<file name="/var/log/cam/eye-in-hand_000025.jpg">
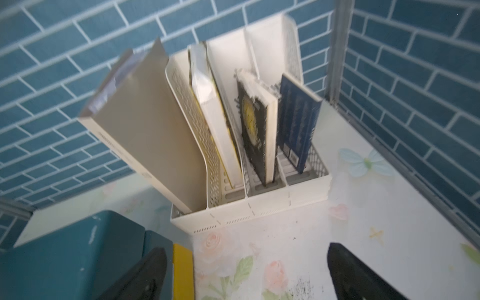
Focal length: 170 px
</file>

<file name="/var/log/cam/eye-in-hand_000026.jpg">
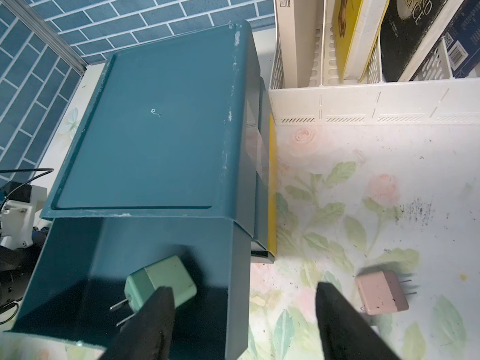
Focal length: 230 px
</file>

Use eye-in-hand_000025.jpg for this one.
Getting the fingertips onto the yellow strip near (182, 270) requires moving 11.5 cm left, 24.7 cm down and 13.5 cm forward.
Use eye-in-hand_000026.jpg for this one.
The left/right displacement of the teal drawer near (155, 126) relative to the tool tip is 8.0 cm left.
